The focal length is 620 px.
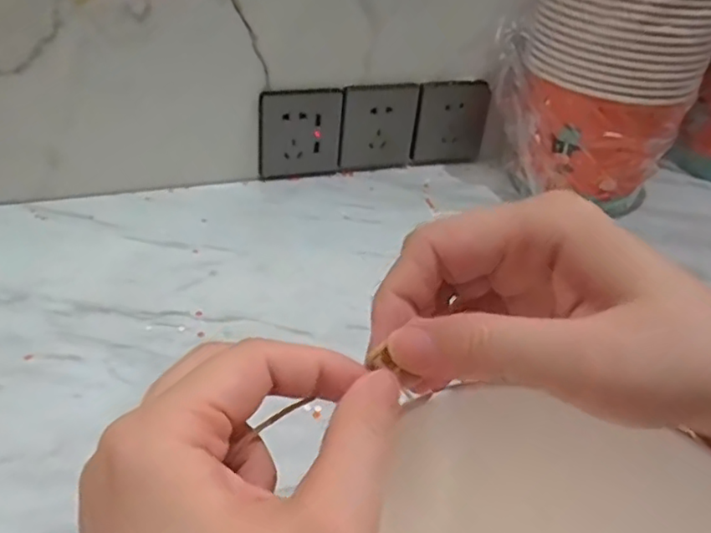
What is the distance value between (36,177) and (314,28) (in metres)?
0.28

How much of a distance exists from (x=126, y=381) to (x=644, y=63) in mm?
499

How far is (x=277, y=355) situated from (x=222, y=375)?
0.073ft

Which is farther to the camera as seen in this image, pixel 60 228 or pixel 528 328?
pixel 60 228

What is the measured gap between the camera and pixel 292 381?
0.19 meters

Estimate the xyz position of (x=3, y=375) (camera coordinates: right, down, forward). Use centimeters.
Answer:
(-22.6, 7.0, 40.0)

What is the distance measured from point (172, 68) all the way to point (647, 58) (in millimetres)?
419

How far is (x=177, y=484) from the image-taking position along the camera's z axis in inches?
6.01

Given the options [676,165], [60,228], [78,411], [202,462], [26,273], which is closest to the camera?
[202,462]

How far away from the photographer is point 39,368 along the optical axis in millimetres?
409

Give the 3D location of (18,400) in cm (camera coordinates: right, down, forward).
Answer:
(-20.9, 8.3, 38.7)

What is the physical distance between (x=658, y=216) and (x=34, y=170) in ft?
2.03

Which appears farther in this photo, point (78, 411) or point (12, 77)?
point (12, 77)

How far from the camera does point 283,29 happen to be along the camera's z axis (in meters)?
0.57

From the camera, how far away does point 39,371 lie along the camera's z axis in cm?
40.7

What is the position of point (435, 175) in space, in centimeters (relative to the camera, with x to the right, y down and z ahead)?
(8.8, -10.0, 68.4)

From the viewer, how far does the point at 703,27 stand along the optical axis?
52.9 cm

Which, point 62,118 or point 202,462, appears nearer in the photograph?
point 202,462

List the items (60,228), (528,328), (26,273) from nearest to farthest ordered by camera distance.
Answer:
(528,328)
(26,273)
(60,228)

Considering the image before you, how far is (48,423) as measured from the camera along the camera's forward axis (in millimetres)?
377

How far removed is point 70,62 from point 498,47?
1.234 feet

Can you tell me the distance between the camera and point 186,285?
49.5 centimetres

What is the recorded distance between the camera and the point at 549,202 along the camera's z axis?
197 mm
